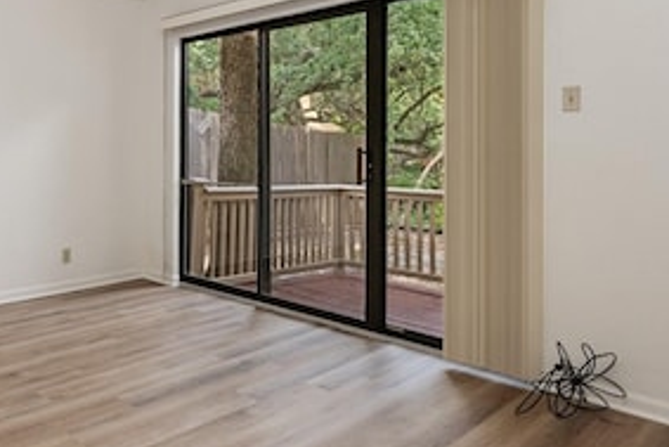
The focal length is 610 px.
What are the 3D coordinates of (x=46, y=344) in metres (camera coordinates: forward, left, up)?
(3.30, 1.63, -0.69)

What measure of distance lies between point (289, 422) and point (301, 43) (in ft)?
8.16

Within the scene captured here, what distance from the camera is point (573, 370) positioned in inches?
126

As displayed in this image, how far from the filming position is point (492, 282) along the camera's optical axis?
3346 mm

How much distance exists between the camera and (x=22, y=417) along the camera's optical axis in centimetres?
245

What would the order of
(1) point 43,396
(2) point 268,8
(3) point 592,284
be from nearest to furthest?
(1) point 43,396
(3) point 592,284
(2) point 268,8

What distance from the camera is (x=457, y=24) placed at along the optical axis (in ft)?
10.7

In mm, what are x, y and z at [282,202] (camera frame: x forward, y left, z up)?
(4503, 406, 165)

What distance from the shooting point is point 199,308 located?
13.9 feet

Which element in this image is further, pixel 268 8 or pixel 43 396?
pixel 268 8

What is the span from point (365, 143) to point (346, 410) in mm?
1606

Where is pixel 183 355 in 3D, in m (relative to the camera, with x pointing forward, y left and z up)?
(3.32, 0.83, -0.70)

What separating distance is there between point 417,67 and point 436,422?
77.6 inches

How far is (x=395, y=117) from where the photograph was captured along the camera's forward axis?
380 cm

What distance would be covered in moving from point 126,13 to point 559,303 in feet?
12.1

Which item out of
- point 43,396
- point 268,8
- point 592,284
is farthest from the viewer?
point 268,8

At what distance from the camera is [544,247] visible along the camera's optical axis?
10.6ft

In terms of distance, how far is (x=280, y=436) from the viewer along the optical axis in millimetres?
2561

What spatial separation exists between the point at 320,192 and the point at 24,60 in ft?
7.70

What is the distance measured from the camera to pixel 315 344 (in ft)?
12.1

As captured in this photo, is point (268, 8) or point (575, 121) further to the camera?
point (268, 8)

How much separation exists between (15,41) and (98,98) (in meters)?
0.82
